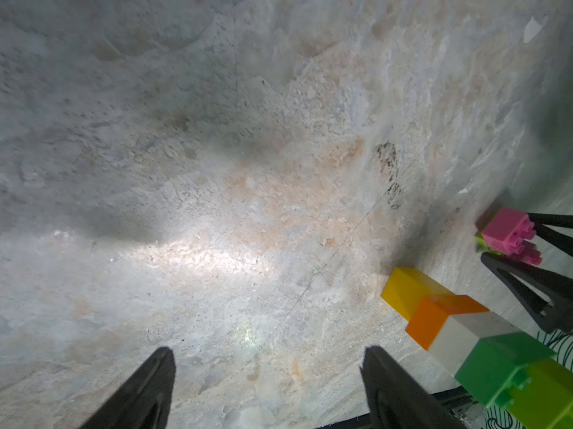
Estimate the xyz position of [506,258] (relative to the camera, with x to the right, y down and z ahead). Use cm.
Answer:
(22.1, 4.2, 26.1)

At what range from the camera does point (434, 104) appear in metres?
0.17

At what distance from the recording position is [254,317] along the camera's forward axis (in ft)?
0.57

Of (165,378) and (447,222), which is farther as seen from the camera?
(447,222)

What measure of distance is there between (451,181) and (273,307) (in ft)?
0.58

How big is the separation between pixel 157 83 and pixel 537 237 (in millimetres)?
468

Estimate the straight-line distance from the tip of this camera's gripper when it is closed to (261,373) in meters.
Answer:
0.13

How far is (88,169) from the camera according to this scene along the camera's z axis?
0.321 ft

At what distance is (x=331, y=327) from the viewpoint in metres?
0.22

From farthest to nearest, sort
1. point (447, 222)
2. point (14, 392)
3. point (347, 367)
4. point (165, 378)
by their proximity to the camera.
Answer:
1. point (347, 367)
2. point (447, 222)
3. point (14, 392)
4. point (165, 378)

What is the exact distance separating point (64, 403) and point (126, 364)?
39mm

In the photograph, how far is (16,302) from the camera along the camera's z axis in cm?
10.2

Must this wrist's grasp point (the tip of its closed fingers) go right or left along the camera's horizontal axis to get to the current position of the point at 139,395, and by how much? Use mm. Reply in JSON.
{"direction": "left", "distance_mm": 35}

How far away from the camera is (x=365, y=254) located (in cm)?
20.2

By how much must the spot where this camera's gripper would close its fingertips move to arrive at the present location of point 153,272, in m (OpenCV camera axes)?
(-0.066, -0.022, 0.033)

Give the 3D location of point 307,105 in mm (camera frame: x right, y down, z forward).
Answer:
(11, -55, 133)

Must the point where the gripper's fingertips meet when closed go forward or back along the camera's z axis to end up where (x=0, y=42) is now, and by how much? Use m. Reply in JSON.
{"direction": "back", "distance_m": 0.019}

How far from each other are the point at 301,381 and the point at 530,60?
31.4 centimetres

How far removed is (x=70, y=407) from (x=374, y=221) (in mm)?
230

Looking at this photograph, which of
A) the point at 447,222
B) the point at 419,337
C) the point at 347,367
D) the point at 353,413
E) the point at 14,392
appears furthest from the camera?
the point at 353,413

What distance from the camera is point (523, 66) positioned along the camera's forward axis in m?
0.20

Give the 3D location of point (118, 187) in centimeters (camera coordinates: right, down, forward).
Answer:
(-7.8, -1.1, 10.5)

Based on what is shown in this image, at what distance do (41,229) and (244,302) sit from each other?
11.5 centimetres

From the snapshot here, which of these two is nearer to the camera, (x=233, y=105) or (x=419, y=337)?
(x=233, y=105)

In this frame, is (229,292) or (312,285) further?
(312,285)

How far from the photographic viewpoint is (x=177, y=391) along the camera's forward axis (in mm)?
166

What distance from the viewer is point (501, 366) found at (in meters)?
0.15
